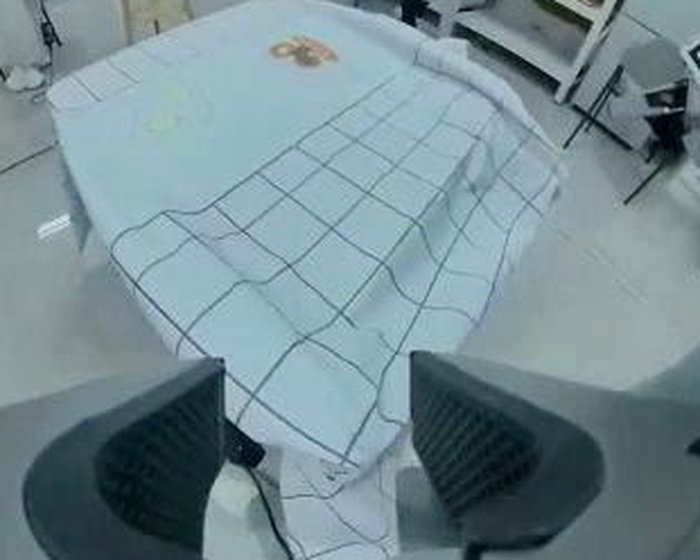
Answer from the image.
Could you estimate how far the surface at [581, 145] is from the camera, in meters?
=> 1.65 m.
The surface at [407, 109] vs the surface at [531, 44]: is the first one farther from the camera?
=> No.
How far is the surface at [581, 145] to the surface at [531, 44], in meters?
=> 0.87 m.
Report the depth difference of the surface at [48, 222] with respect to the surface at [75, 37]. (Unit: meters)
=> -0.53 m.
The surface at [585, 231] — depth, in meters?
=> 1.37 m.
